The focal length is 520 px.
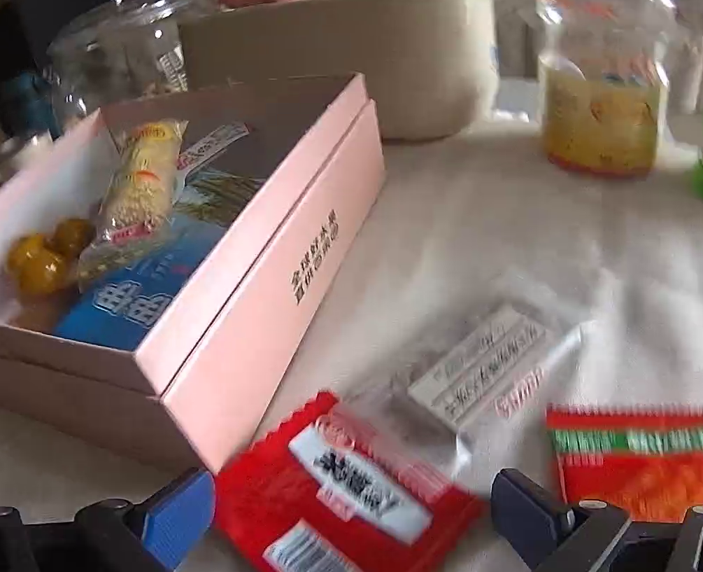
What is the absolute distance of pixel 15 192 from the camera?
0.264 meters

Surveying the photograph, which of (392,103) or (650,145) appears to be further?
(392,103)

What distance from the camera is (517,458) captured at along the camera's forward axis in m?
0.156

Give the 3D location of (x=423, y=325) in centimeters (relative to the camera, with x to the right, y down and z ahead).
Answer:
(2.9, 1.6, 21.0)

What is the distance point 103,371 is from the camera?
0.136 metres

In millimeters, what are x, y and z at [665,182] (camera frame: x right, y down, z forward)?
(189, -68, 272)

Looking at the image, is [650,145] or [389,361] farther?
[650,145]

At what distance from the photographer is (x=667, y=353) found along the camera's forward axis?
178 millimetres

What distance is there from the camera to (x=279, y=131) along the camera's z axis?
11.06 inches

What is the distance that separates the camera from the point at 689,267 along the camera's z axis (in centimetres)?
21.2

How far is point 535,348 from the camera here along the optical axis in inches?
7.49

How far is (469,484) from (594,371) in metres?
0.067

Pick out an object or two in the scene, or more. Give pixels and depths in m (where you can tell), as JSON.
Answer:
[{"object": "orange-red packet", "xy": [638, 461], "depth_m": 0.140}, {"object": "red snack packet", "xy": [345, 524], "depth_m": 0.144}, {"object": "blue packet", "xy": [121, 314], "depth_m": 0.198}, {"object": "glass jar", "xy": [121, 54]}, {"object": "beige round container", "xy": [345, 61], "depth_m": 0.311}, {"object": "noodle packet", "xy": [142, 187], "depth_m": 0.216}]

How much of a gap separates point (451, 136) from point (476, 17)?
8.5cm

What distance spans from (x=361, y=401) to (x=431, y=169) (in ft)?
0.561

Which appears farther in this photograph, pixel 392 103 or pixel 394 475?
pixel 392 103

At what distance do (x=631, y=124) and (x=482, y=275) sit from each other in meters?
0.138

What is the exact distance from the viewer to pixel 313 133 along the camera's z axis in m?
0.209
